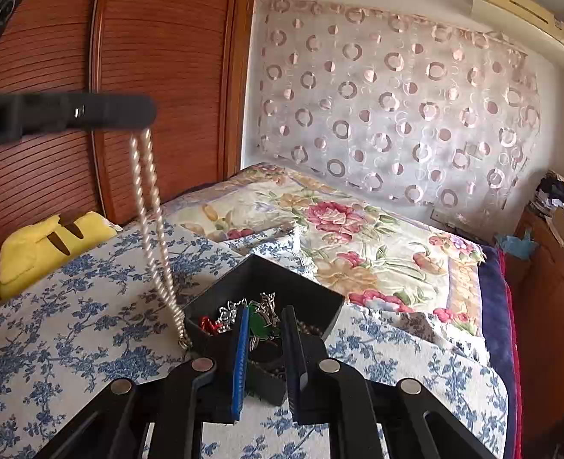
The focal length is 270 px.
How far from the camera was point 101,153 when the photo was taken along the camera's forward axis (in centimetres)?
74.2

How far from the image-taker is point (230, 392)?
6.7cm

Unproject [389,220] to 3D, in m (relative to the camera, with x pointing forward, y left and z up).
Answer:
(1.213, -0.522, 0.047)

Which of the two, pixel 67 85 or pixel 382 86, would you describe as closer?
pixel 67 85

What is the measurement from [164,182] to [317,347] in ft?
3.800

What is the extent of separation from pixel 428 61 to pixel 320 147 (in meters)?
1.138

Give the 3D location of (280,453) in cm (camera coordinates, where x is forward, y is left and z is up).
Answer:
(17.1, -0.3, -19.5)

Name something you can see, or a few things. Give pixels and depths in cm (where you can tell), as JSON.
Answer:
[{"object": "floral quilt", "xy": [344, 226], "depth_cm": 112.5}, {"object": "wooden wardrobe", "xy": [52, 45]}, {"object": "yellow plush toy", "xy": [48, 243], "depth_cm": 48.0}, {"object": "blue-flowered white bedspread", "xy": [74, 337], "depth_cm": 22.9}, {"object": "pearl necklace", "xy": [157, 226]}, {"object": "black tray", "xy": [323, 292], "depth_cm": 28.5}]

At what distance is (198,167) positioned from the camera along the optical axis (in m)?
1.252

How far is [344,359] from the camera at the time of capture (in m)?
0.268

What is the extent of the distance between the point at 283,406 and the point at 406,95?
1992 millimetres

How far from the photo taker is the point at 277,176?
140.9 centimetres

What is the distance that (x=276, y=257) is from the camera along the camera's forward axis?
821 millimetres

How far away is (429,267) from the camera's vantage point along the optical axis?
3.052 feet

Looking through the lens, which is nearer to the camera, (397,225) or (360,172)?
(397,225)

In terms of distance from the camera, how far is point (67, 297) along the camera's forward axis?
10.98 inches

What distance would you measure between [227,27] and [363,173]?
1442mm
